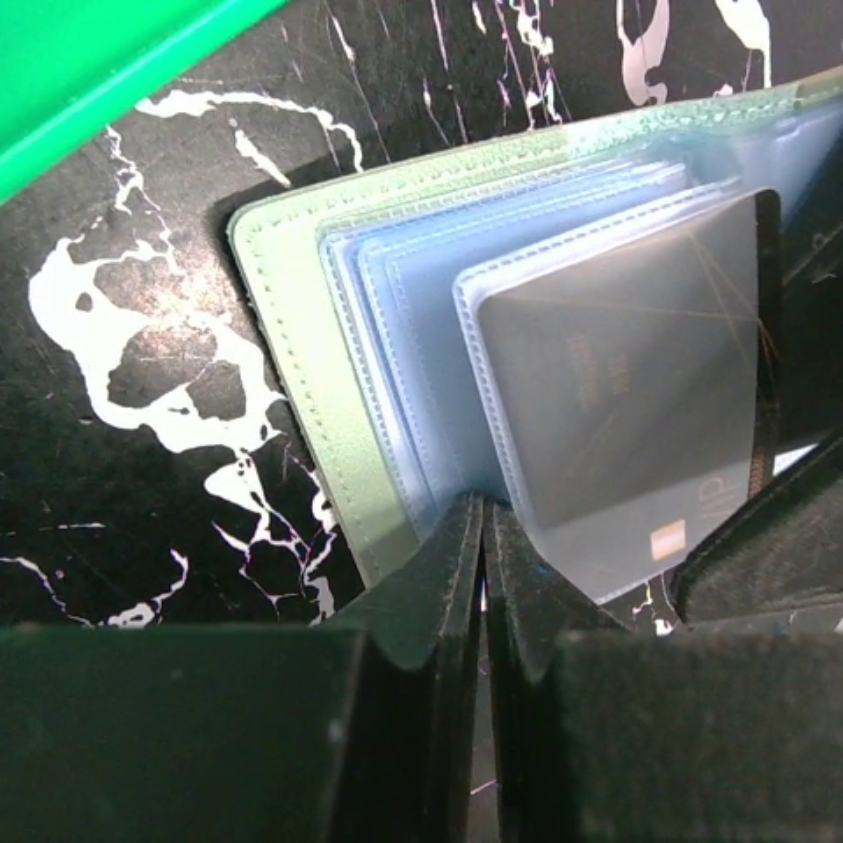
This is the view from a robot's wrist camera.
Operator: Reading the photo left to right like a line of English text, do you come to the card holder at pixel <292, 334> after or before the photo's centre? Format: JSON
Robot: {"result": "before"}
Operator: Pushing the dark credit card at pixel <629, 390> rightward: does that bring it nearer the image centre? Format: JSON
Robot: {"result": "no"}
